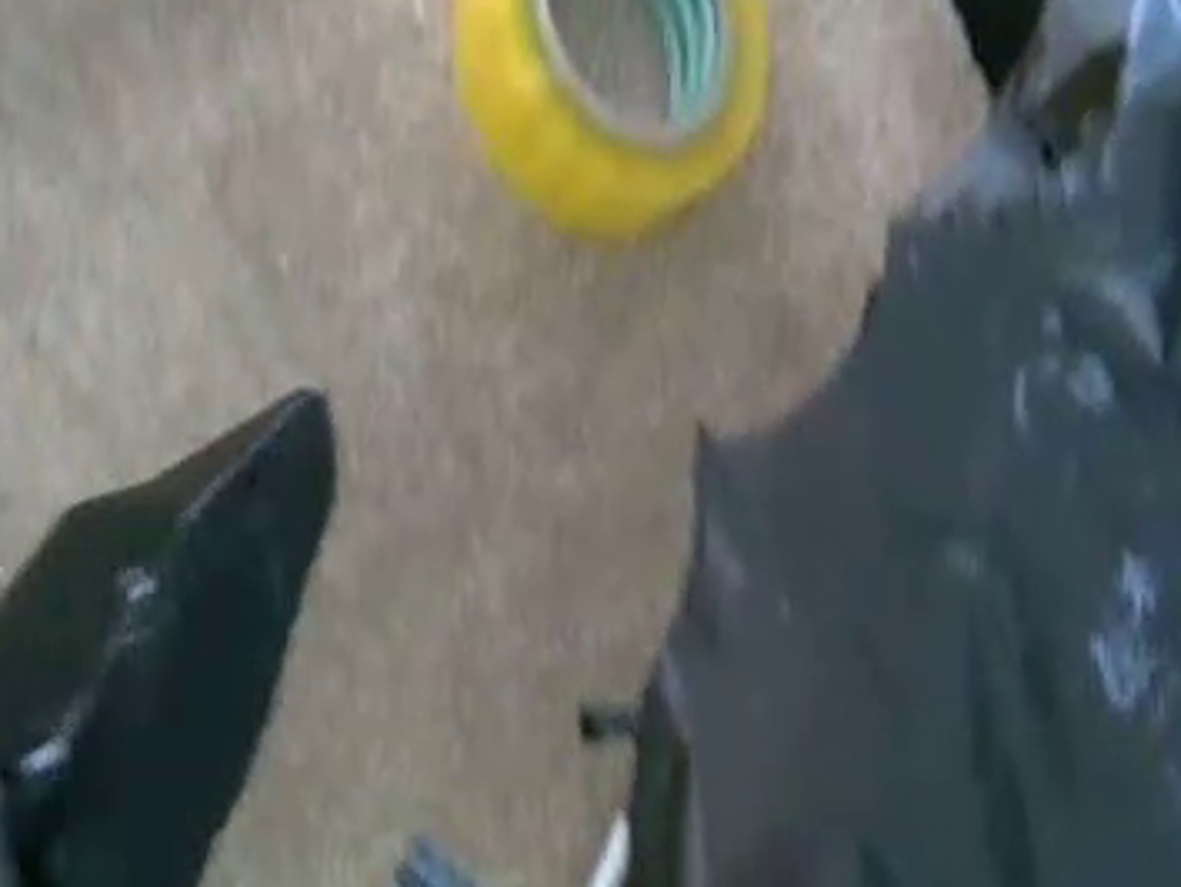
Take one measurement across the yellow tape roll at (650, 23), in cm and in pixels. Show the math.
Physical size: about 13.2 cm
Endpoints: (458, 23), (765, 23)
Apparent size = 765 - 458 = 307 px
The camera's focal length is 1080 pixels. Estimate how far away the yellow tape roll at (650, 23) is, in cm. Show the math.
Depth = focal length * physical size / apparent size = 1080 * 13.2 / 307 = 46.4 cm
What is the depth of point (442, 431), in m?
0.399
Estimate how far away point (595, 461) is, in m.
0.430
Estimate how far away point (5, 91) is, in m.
0.334
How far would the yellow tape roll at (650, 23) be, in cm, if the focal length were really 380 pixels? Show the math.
Depth = focal length * physical size / apparent size = 380 * 13.2 / 307 = 16.3 cm
